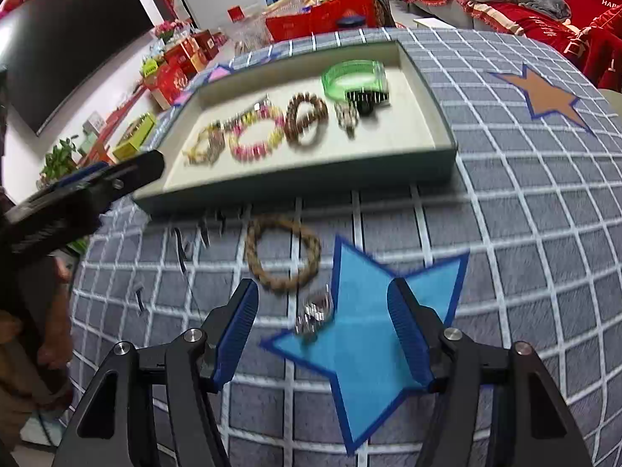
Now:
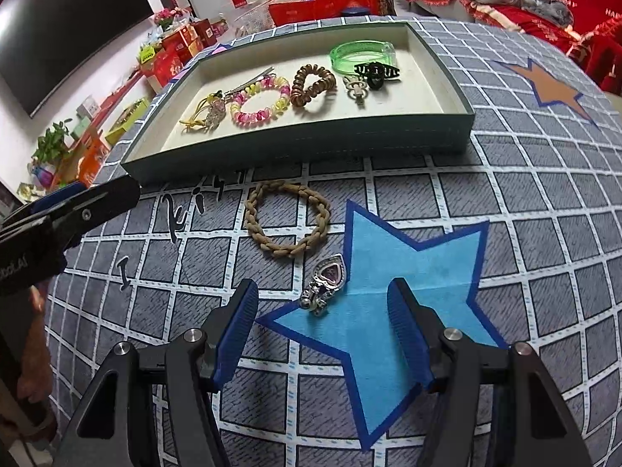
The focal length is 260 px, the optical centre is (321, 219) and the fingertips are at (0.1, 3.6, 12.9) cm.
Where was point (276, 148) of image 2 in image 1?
[272, 183]
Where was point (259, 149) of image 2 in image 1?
[256, 183]
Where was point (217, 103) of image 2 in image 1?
[215, 134]
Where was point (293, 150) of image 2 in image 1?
[287, 184]
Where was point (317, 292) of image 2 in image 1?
[309, 320]
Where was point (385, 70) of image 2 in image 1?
[374, 96]
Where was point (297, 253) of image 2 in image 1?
[291, 286]
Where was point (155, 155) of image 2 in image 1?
[161, 192]
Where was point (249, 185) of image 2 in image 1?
[248, 219]
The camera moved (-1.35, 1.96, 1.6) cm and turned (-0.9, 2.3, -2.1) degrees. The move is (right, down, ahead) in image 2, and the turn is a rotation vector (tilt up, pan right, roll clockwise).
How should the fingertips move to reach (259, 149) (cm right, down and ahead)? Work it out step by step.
Match in image 1: (256, 183)
Lens distortion: too large to triangulate
Estimated depth ≈ 17.1 cm
Right of the camera ≈ -4.3 cm
Down from the camera ≈ -4.8 cm
From the fingertips = (right, down, depth) - fingertips = (-4.3, -4.8, 17.1) - (0.1, 3.6, 12.9) = (-4.4, -8.4, 4.2) cm
Between the fingers? no
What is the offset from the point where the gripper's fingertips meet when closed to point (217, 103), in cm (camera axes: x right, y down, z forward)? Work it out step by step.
Match in image 1: (215, 134)
Lens distortion: too large to triangulate
Estimated depth ≈ 22.8 cm
Right of the camera ≈ -10.5 cm
Down from the camera ≈ -11.7 cm
From the fingertips = (right, down, depth) - fingertips = (-10.5, -11.7, 22.8) - (0.1, 3.6, 12.9) = (-10.6, -15.3, 9.9) cm
Between the fingers? no
